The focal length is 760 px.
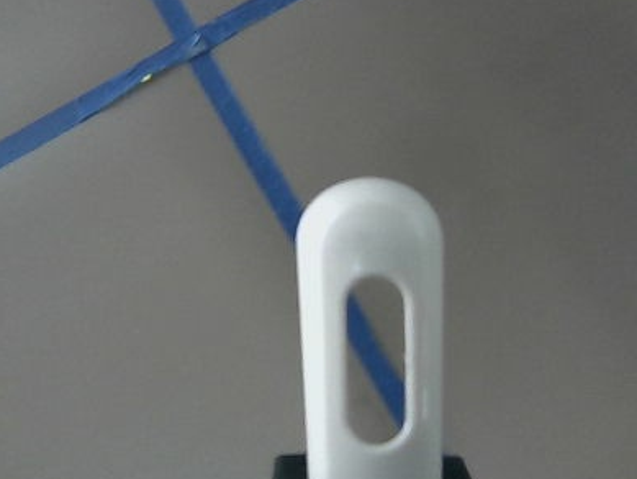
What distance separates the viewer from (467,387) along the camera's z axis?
27.1cm

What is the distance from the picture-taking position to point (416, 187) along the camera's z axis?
0.932 feet

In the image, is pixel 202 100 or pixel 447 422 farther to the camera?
pixel 202 100

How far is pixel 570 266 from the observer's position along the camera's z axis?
0.279 meters

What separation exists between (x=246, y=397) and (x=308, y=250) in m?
0.150

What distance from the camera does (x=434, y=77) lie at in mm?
292

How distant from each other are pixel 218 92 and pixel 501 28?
0.370 ft

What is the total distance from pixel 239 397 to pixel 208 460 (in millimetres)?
24

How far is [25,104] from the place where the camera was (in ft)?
0.952

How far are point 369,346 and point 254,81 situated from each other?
0.110 metres

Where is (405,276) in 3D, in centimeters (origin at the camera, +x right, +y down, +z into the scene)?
(1.5, 0.6, 13.1)

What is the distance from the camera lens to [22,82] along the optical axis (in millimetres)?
292

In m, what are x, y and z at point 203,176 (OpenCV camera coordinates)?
(-0.043, -0.024, 0.285)

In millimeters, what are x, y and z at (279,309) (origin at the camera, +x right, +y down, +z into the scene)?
(-14, 25, 276)

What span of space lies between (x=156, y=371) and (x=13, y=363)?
0.051 meters

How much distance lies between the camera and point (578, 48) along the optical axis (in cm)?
29.5

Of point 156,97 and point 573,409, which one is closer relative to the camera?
point 573,409

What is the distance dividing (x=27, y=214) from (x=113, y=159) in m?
0.038

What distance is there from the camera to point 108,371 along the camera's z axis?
0.272 meters

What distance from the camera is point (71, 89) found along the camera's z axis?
11.46 inches
